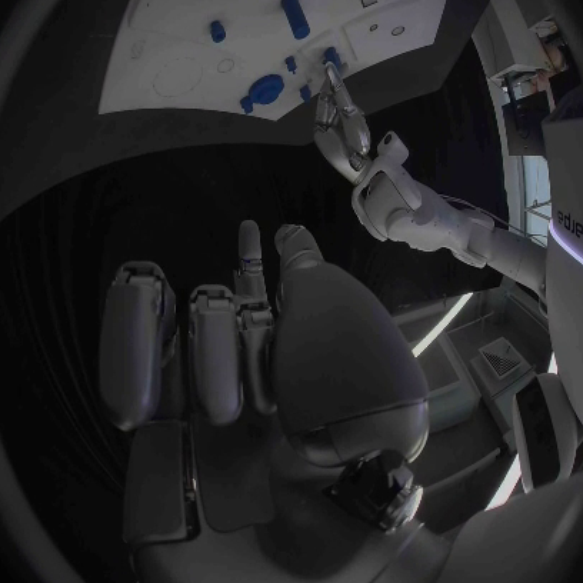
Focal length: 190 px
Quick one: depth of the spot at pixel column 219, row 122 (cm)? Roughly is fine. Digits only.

30

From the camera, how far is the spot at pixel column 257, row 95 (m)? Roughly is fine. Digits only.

0.24

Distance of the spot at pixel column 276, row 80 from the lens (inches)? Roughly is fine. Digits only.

9

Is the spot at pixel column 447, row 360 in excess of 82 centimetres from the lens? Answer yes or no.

yes

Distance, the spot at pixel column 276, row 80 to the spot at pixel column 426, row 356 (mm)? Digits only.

2652

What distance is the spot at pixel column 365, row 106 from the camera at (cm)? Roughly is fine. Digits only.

48

